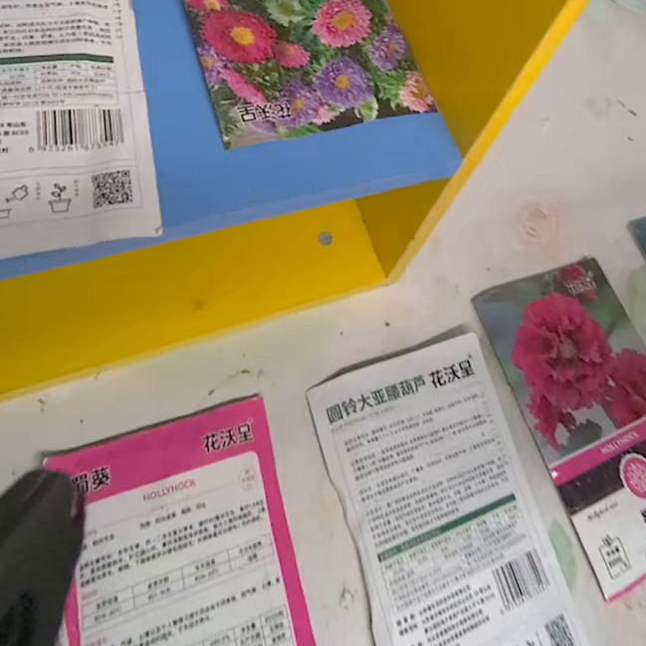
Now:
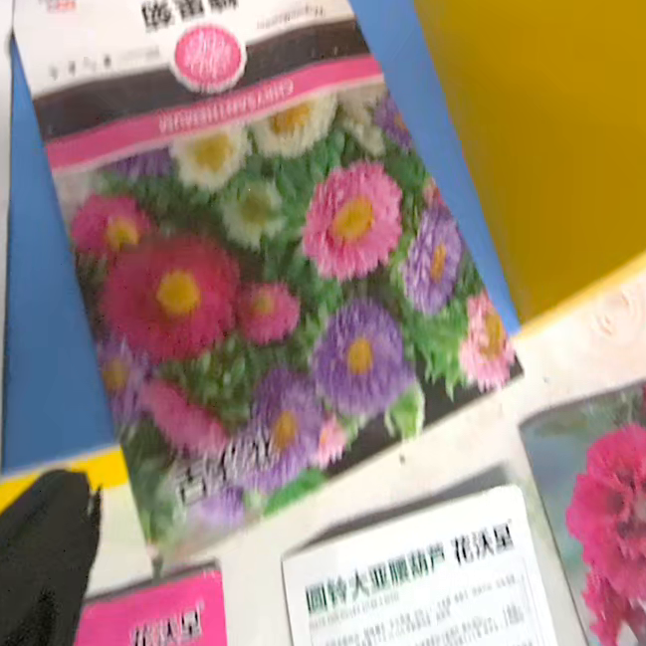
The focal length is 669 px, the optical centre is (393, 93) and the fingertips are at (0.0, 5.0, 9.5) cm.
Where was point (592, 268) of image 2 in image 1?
[495, 90]
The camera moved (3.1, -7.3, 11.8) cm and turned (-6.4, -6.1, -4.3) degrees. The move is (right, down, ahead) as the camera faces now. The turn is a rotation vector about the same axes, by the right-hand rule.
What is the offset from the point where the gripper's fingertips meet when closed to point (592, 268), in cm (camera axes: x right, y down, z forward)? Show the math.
Match in image 1: (495, 90)
Lens distortion: small
Corrected for the turn = (495, 90) rotated by (6.4, 6.1, 4.3) degrees = (573, 25)
Disparity in y = 25 - 268 = -243 px
Pixels from centre = 25 - 93 = -68 px
Depth = (focal length * move down - pixels from centre * move ahead) / disparity = (669 * (-7.3) - (-68) * 11.8) / (-243) = (-4883.7 - (-802.4)) / (-243) = -4081.3 / (-243) = 16.8 cm
Right of the camera ~ 5.0 cm
Down from the camera ~ 4.1 cm
Offset = (right, down, depth) - fingertips = (5.0, 4.1, 16.8) - (0.0, 5.0, 9.5) = (5.0, -0.9, 7.3) cm
Would closing now pinch that exact spot? no
